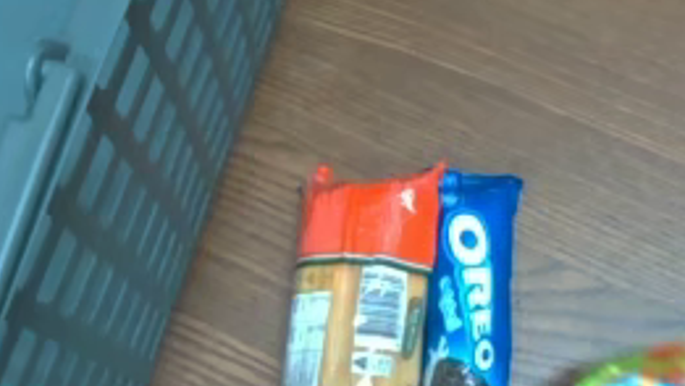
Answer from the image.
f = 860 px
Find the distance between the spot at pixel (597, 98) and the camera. approx. 53.2 cm
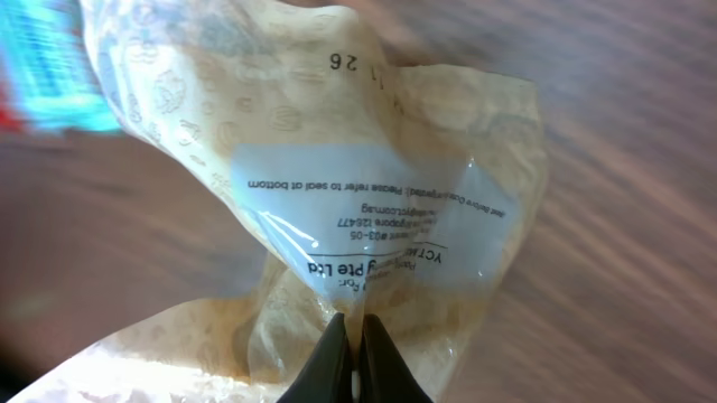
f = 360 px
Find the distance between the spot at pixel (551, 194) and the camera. approx. 16.6 cm
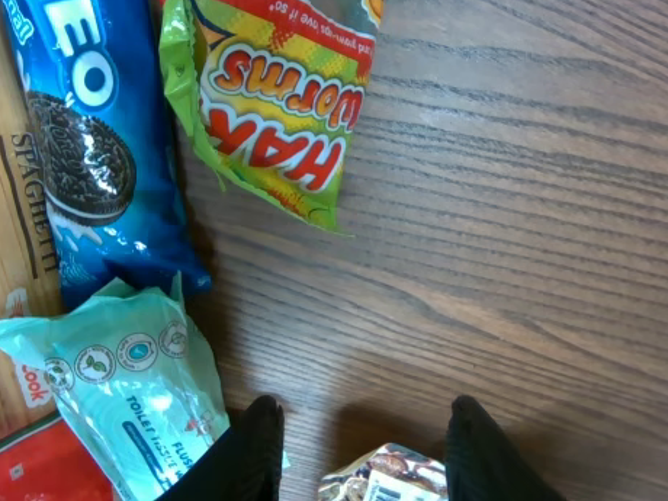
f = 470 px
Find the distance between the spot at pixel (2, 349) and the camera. approx. 18.4 cm
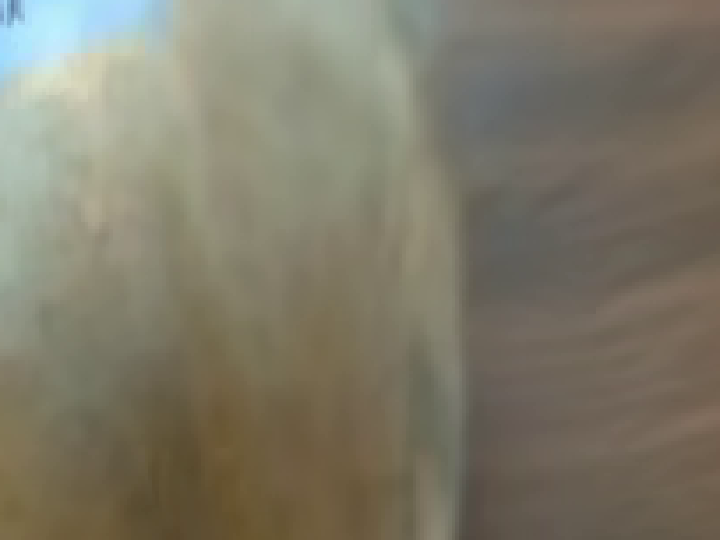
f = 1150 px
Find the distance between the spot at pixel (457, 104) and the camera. approx. 17.2 cm
